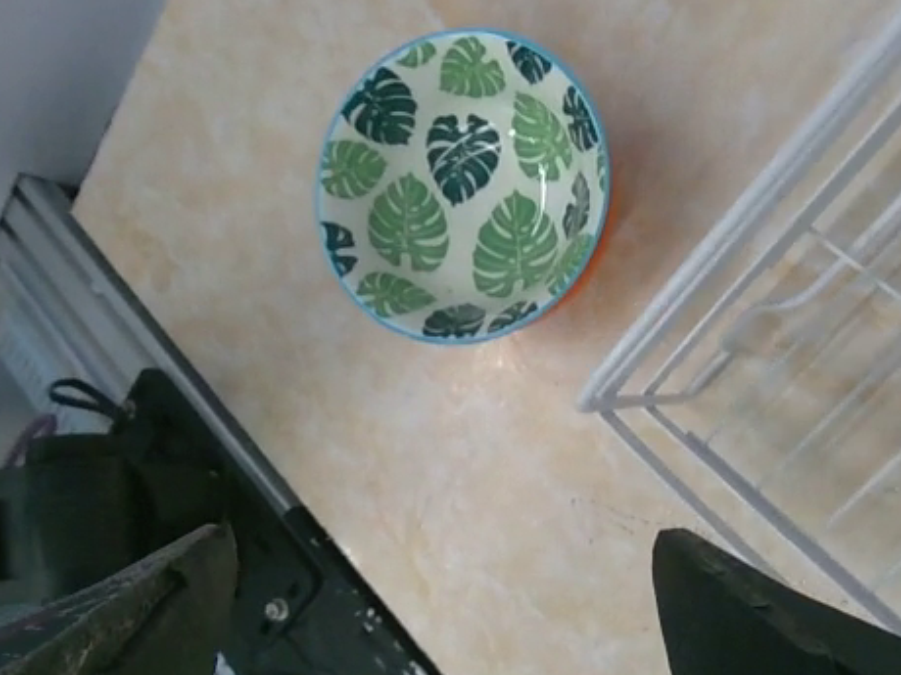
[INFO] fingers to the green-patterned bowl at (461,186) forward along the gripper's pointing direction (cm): 23
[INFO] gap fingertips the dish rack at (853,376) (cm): 24
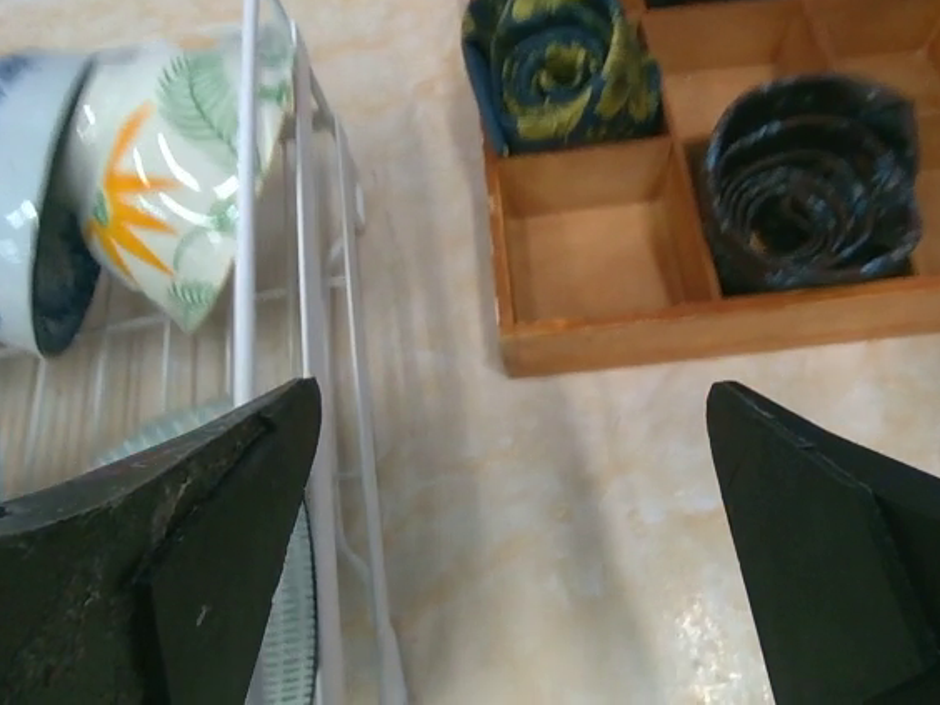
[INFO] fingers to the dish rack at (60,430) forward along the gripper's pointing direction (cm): 7
